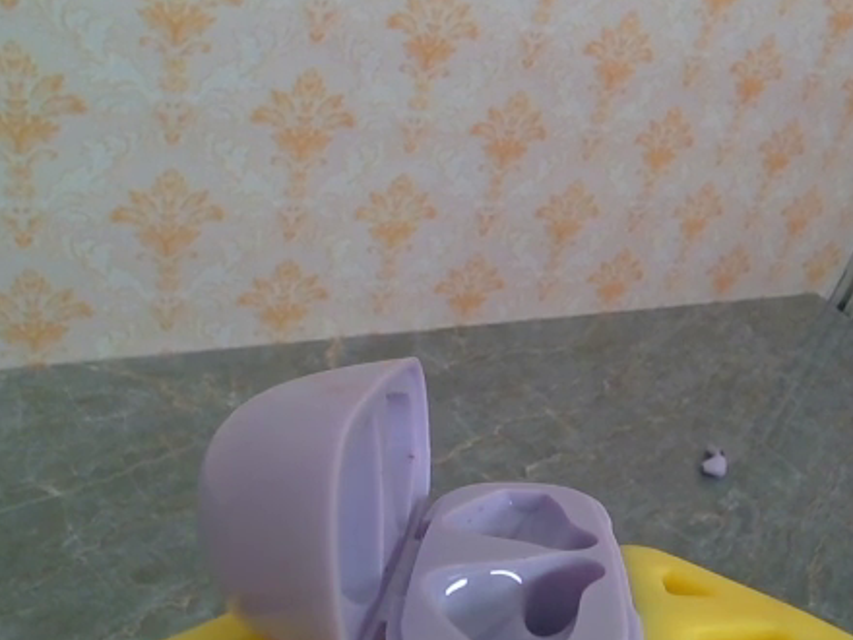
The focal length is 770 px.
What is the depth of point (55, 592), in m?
0.334
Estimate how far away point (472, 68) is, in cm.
47.9
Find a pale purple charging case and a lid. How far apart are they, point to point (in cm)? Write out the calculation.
Pale purple charging case: at (497, 598), depth ≈ 7.2 cm
Lid: at (315, 472), depth ≈ 5.7 cm
Gap in the image plane ≈ 2.0 cm
Depth gap = 7.2 − 5.7 = 1.5 cm
Total distance = √(gap in the image plane² + depth gap²) = √(2.0² + 1.5²) = 2.5 cm
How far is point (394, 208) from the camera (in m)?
0.510
